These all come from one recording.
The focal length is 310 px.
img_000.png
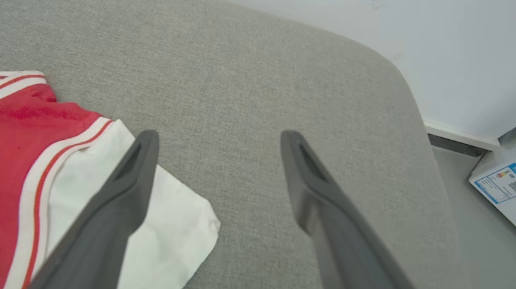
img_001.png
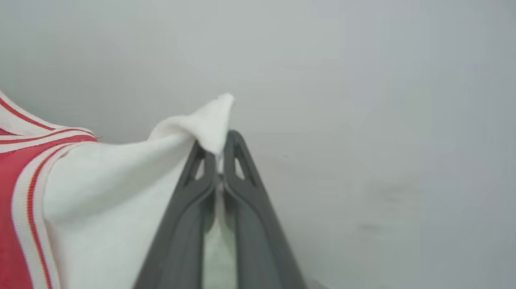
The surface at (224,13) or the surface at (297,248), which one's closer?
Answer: The surface at (224,13).
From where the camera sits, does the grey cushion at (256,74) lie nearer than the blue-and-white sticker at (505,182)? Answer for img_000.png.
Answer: Yes.
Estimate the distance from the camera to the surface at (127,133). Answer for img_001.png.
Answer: 63.8 cm.
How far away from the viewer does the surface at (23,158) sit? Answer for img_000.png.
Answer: 18.6 cm.
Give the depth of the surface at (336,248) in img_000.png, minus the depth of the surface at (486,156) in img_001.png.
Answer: -48.3 cm.
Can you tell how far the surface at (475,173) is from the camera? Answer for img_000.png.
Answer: 85.7 cm.
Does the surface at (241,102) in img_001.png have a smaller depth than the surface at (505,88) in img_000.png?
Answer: Yes.
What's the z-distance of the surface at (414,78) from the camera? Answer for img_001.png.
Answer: 50.7 cm.
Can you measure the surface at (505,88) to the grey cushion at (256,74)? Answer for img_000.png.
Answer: 68.1 cm.
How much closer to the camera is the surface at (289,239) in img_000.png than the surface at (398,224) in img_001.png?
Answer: 41.6 cm.
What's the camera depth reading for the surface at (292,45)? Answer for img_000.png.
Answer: 37.8 cm.
